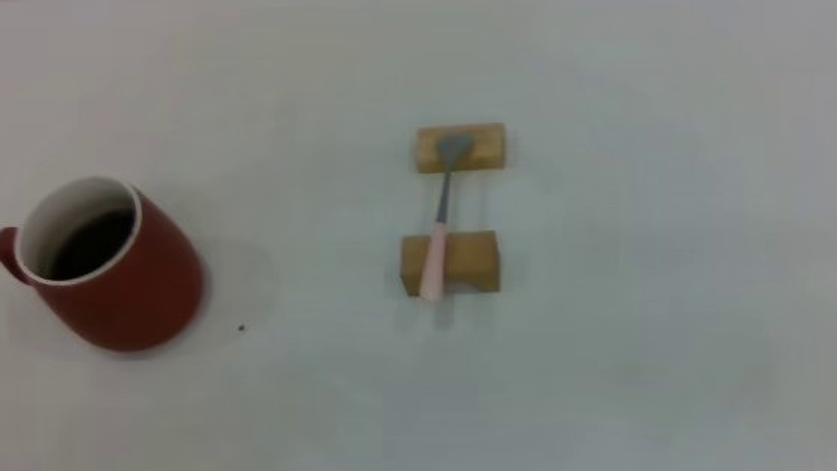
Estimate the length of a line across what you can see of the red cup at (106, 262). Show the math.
Physical span ≈ 8.8 cm
Endpoints: (59, 315), (157, 208)
Span in pixels = sqrt((157 - 59)^2 + (315 - 208)^2) = 145 px
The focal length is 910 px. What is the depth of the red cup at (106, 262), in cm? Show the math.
Depth = focal length * physical span / span in pixels = 910 * 8.8 / 145 = 55.2 cm
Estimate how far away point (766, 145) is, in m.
0.62
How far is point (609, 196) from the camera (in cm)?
61.6
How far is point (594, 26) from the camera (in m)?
0.69
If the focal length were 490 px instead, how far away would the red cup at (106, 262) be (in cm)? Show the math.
Depth = focal length * physical span / span in pixels = 490 * 8.8 / 145 = 29.7 cm
